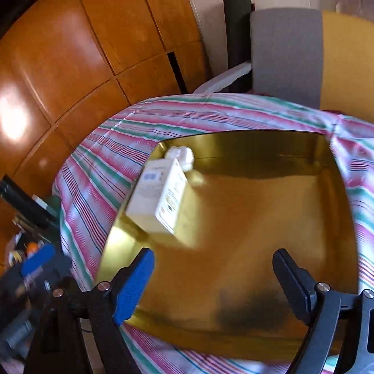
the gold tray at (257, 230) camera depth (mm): 213
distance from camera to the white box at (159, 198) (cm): 21
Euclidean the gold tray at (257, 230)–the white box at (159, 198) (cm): 13
